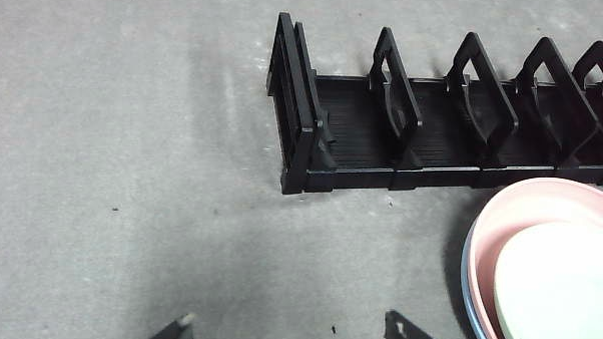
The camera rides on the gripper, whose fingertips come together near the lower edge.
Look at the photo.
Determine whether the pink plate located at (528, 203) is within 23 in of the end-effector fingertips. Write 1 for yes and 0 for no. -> 1
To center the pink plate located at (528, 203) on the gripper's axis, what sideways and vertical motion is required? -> right: 7.8 in / down: 2.0 in
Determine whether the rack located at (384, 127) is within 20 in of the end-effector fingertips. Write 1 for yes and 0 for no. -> 1
